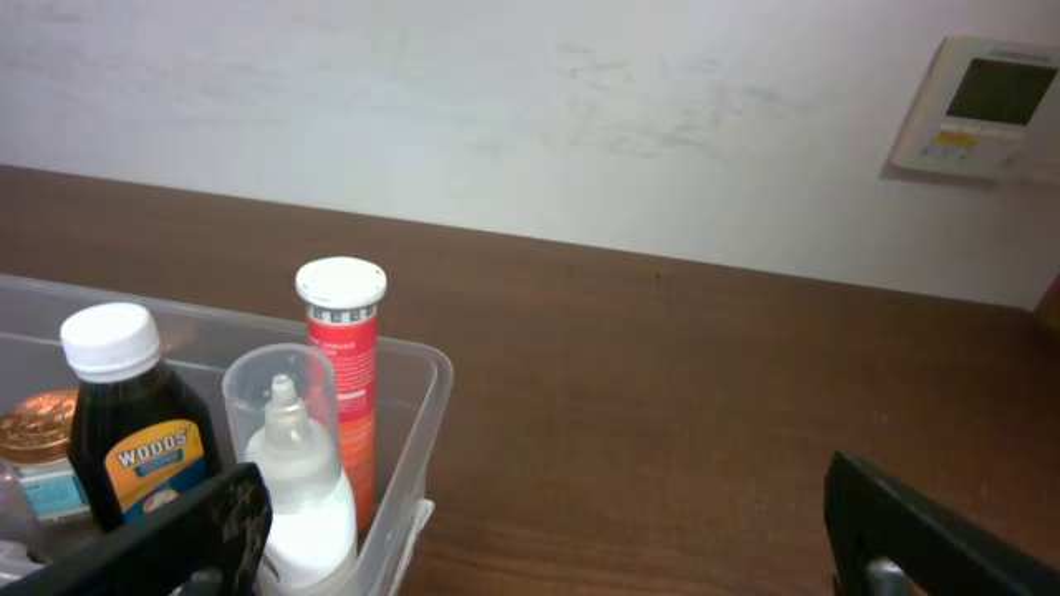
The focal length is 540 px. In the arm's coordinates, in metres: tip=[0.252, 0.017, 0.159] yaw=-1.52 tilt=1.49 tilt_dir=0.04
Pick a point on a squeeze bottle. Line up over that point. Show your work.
Squeeze bottle: at (300, 482)
Where the gripper would land: below the picture
Gap right in the picture ≈ -0.064 m
Gap up in the picture ≈ 0.053 m
Picture right, in the arm's axes = (cos(yaw), sin(yaw)) = (cos(-1.52), sin(-1.52)) = (0.051, -0.999)
Picture up, in the arm's axes = (-sin(yaw), cos(yaw)) = (0.999, 0.051)
Move = gap right × picture right + gap up × picture up = -0.064 × (0.051, -0.999) + 0.053 × (0.999, 0.051) = (0.050, 0.067) m
New position = tip + move = (0.252, 0.017) + (0.050, 0.067) = (0.302, 0.084) m
Distance to move = √(0.050² + 0.067²) = 0.084 m
Lined up before the move (within 0.02 m)? 0.084 ≥ 0.02, so no
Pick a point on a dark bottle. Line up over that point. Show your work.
Dark bottle: at (138, 432)
Where the gripper would land: below the picture
Gap right in the picture ≈ -0.150 m
Gap up in the picture ≈ 0.099 m
Picture right, in the arm's axes = (cos(yaw), sin(yaw)) = (cos(-1.52), sin(-1.52)) = (0.051, -0.999)
Picture up, in the arm's axes = (-sin(yaw), cos(yaw)) = (0.999, 0.051)
Move = gap right × picture right + gap up × picture up = -0.150 × (0.051, -0.999) + 0.099 × (0.999, 0.051) = (0.091, 0.155) m
New position = tip + move = (0.252, 0.017) + (0.091, 0.155) = (0.343, 0.172) m
Distance to move = √(0.091² + 0.155²) = 0.180 m
Lined up before the move (within 0.02 m)? 0.180 ≥ 0.02, so no
